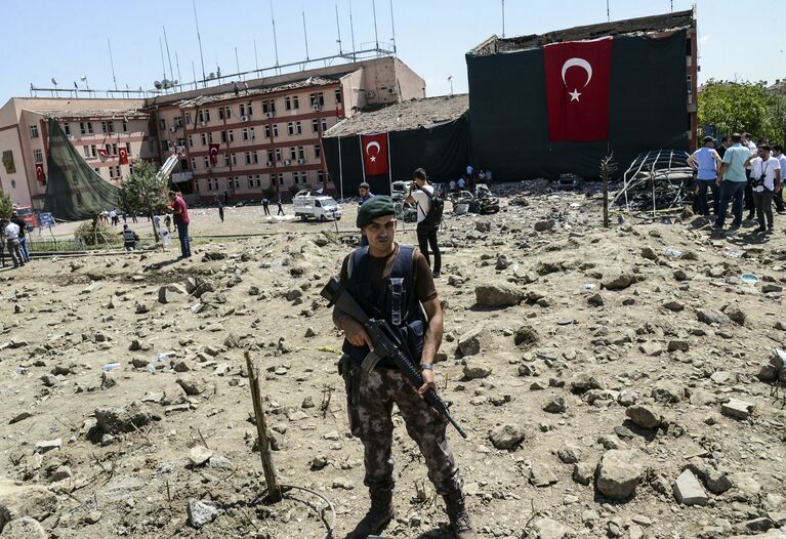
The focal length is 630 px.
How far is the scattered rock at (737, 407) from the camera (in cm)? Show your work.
Opposite edges: (721, 404), (752, 413)
True size: about 21.2 cm
Size in pixels = sqrt((752 - 721)^2 + (413 - 404)^2) = 32 px
Depth = focal length * true size / size in pixels = 630 * 21.2 / 32 = 417.4 cm
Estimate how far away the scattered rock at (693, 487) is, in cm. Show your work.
Opposite edges: (689, 469), (689, 505)
True size: about 20.3 cm
Size in pixels = 505 - 469 = 36 px
Depth = focal length * true size / size in pixels = 630 * 20.3 / 36 = 355.2 cm
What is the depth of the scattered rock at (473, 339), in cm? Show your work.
Opposite edges: (457, 351), (490, 331)
True size: about 36.9 cm
Size in pixels = sqrt((490 - 457)^2 + (351 - 331)^2) = 39 px
Depth = focal length * true size / size in pixels = 630 * 36.9 / 39 = 596.1 cm
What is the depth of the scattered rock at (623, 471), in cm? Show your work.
Opposite edges: (620, 449), (620, 500)
True size: about 29.0 cm
Size in pixels = 500 - 449 = 51 px
Depth = focal length * true size / size in pixels = 630 * 29.0 / 51 = 358.2 cm
